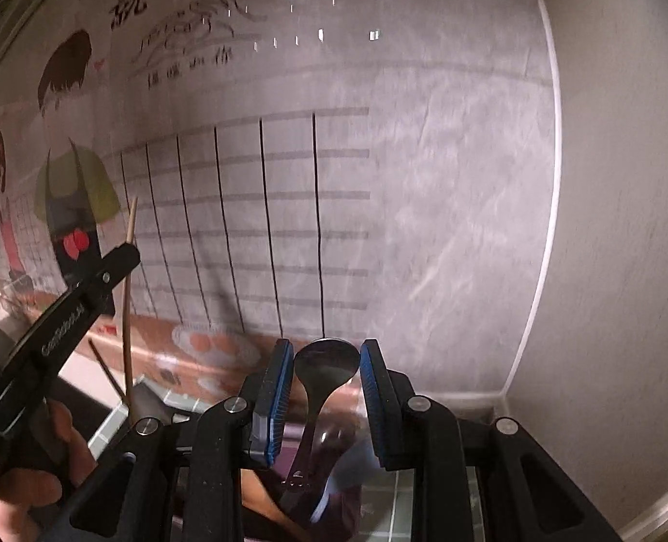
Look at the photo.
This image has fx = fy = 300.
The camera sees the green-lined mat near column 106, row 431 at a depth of 24.6cm.
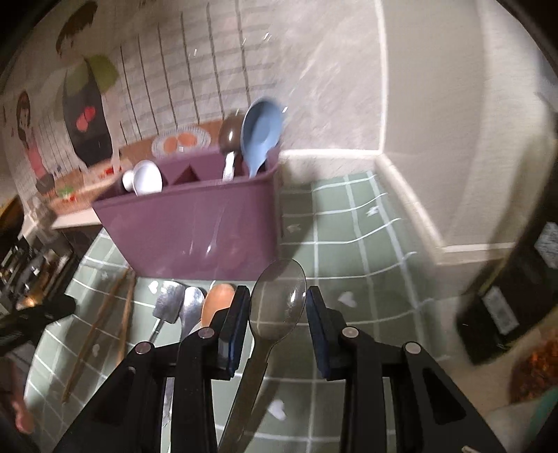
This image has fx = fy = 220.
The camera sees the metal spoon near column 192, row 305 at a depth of 18.2cm.
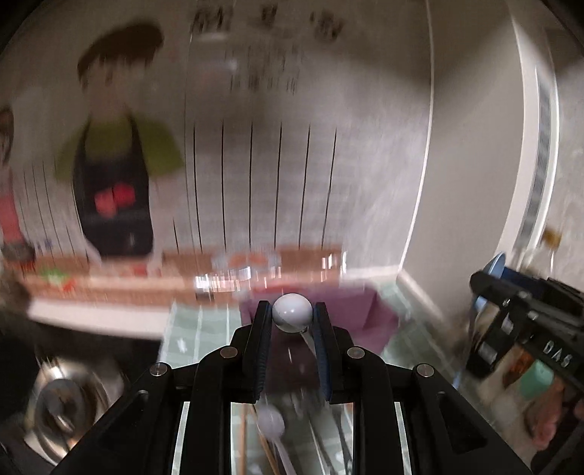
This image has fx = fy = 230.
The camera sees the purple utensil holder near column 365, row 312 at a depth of 31.6cm.
